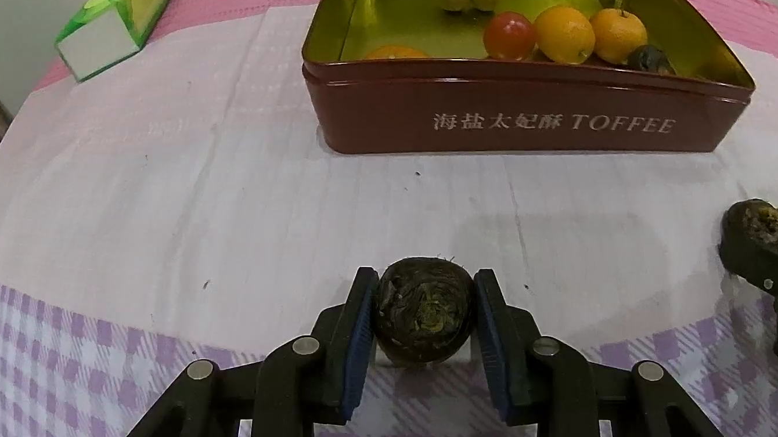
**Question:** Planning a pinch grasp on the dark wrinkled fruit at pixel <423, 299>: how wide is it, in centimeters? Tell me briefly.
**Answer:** 3.0 cm wide.

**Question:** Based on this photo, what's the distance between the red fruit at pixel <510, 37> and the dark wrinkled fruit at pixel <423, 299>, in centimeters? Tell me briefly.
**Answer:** Best guess: 14.5 cm.

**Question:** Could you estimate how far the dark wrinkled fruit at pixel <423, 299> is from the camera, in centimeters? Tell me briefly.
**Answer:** 9.9 cm.

